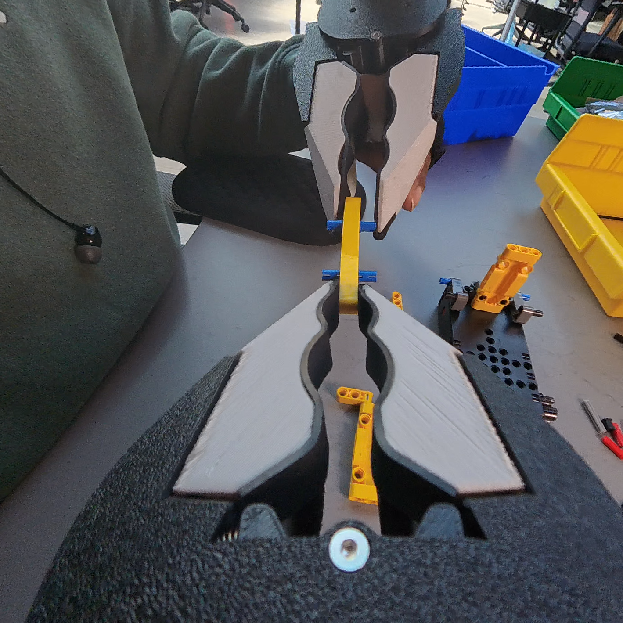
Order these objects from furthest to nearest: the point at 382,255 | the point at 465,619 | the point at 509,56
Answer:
1. the point at 509,56
2. the point at 382,255
3. the point at 465,619

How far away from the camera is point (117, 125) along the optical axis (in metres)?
0.251

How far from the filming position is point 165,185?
0.397 m

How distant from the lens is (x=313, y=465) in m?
0.070

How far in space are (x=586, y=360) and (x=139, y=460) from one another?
0.316 meters

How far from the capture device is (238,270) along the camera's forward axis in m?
0.303

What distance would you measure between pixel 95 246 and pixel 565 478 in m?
0.242

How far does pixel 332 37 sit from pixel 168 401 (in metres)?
0.229

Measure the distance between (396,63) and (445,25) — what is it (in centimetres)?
3.0

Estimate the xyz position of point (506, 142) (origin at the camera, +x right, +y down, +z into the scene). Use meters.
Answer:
(0.315, -0.270, 0.540)

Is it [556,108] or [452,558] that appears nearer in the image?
[452,558]

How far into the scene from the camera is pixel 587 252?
0.303 metres

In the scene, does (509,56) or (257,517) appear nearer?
(257,517)

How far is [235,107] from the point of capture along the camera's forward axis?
35.0cm

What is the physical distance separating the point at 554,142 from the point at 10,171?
702mm

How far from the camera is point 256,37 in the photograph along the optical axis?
10.586 feet

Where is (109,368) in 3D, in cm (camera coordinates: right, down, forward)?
(-11.7, 3.5, 22.5)

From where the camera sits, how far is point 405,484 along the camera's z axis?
0.222ft

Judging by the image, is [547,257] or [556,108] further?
[556,108]

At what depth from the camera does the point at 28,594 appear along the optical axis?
0.528 feet

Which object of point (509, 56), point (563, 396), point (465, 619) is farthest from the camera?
point (509, 56)

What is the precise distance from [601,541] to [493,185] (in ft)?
1.573

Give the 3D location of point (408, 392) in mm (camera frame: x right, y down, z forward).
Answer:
(24, 20, 81)
